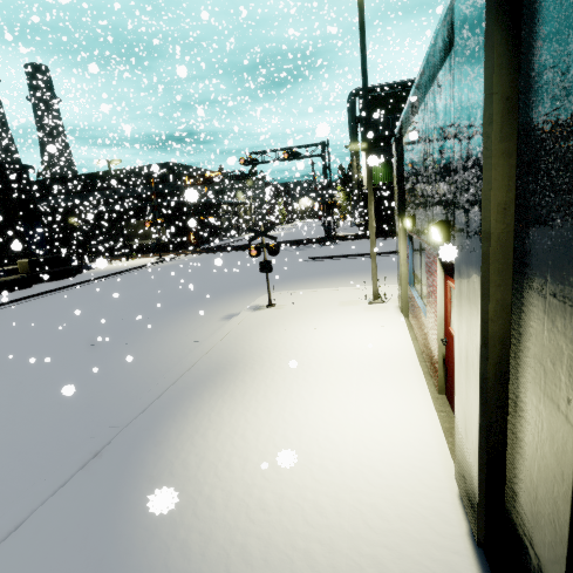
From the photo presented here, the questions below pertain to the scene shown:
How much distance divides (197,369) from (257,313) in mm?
4625

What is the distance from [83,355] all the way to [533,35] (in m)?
12.1

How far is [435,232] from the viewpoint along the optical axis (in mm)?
5072

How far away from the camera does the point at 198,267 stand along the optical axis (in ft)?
98.1

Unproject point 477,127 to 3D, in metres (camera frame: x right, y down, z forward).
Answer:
(1.44, -1.20, 2.84)

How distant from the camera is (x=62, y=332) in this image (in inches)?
555

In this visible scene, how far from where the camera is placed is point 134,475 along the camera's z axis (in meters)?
4.98

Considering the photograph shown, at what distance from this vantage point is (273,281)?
66.1 feet

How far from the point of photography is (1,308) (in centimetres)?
2038

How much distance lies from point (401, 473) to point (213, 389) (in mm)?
4023

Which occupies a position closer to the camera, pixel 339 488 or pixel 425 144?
pixel 339 488

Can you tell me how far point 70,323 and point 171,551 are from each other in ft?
45.6

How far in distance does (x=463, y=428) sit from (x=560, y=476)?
158 cm

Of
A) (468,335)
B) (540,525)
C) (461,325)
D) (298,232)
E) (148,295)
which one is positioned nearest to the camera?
(540,525)

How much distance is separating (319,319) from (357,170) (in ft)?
115

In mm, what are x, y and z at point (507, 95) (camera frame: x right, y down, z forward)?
(1527, -1310, 2602)

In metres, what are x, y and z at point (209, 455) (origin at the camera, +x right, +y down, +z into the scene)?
(-1.09, 2.39, 5.23)

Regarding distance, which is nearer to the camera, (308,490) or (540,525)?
(540,525)

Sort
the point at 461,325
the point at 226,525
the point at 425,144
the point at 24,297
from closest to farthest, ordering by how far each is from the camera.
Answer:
the point at 461,325, the point at 226,525, the point at 425,144, the point at 24,297

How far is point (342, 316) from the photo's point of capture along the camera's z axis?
11306 millimetres

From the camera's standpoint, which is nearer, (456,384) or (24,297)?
(456,384)

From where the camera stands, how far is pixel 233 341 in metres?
10.1

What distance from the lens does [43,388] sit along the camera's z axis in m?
8.97
